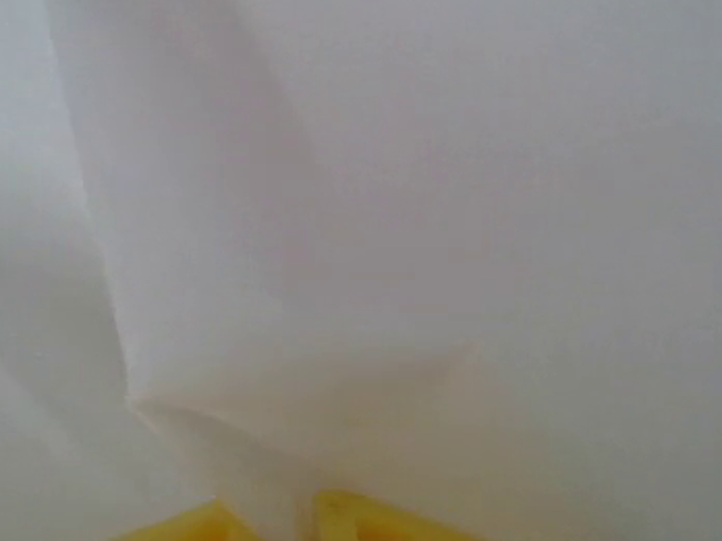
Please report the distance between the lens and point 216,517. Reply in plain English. The camera sees point 216,517 at a depth of 82 mm.
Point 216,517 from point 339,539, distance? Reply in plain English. The straight-line distance between point 216,517 and point 339,539 is 13 mm.
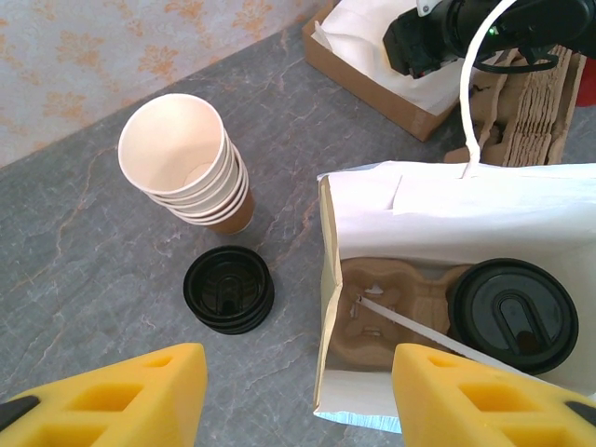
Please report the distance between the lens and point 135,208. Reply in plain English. The camera sees point 135,208 at a depth of 480 mm.
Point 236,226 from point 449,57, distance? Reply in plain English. The straight-line distance between point 236,226 and point 449,57 is 286 mm.
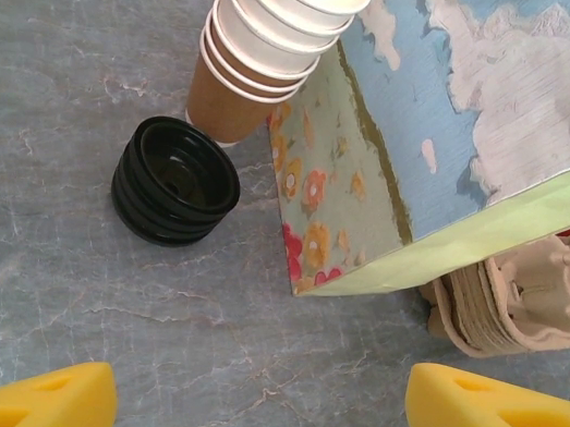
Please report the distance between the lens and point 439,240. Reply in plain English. The camera sees point 439,240 at a depth of 275 mm.
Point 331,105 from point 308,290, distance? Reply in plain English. The straight-line distance between point 331,105 and point 308,290 is 151 mm.
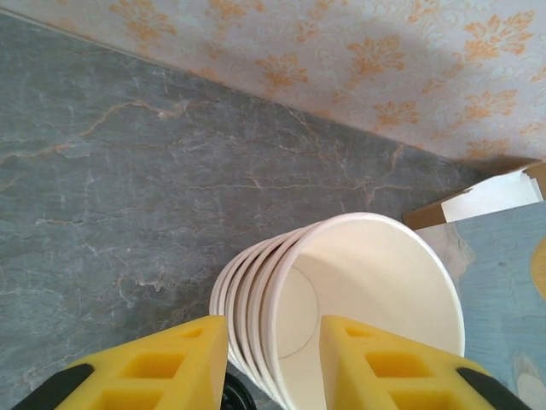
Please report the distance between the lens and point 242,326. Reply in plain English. The camera sees point 242,326 at a depth of 147 mm.
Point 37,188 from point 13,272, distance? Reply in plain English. The straight-line distance between point 37,188 and point 13,272 is 69 mm.
